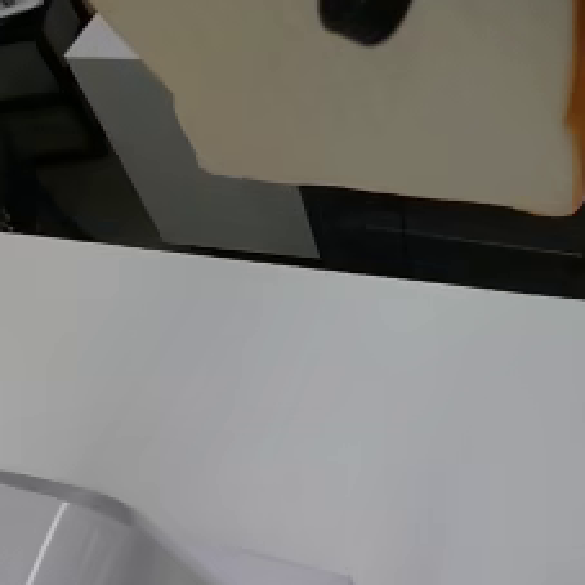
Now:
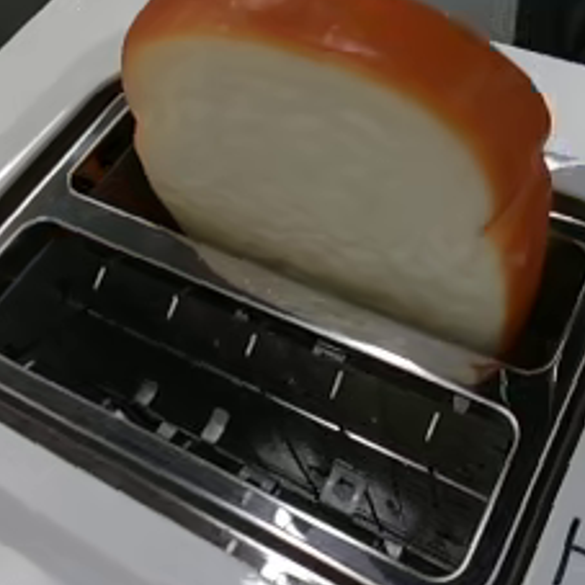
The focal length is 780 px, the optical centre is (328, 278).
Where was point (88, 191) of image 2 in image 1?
out of view
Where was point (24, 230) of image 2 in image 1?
out of view
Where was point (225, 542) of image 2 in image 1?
out of view
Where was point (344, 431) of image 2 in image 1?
out of view
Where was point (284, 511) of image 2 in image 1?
out of view
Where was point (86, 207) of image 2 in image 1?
out of view
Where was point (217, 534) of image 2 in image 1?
out of view
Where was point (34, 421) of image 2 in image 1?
out of view
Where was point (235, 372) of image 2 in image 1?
out of view
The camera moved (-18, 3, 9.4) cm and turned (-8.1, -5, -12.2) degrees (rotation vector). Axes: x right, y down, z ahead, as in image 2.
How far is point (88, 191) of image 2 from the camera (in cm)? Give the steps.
In image 1: out of view, so can't triangulate
Depth by eye ~ 21.9 cm
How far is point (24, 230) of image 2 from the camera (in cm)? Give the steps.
In image 1: out of view, so can't triangulate
Depth by eye ~ 21.1 cm
